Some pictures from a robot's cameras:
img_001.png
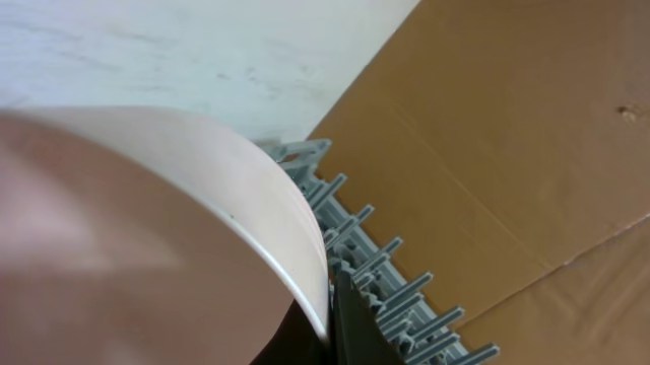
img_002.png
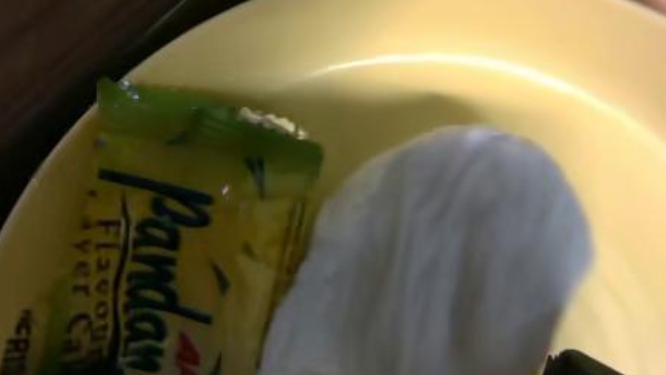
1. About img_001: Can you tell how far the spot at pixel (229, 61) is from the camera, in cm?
The camera is 30.9 centimeters from the spot at pixel (229, 61).
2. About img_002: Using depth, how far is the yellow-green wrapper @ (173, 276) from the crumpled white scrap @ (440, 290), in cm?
They're about 5.0 centimeters apart.
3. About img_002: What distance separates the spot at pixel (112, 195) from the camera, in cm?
About 8.8 centimeters.
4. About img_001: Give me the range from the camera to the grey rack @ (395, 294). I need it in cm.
Depth: 40.9 centimeters.
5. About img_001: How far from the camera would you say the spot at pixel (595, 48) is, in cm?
38.8 centimeters or so.
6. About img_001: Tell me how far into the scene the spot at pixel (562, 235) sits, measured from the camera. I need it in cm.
I'd say 43.7 centimeters.
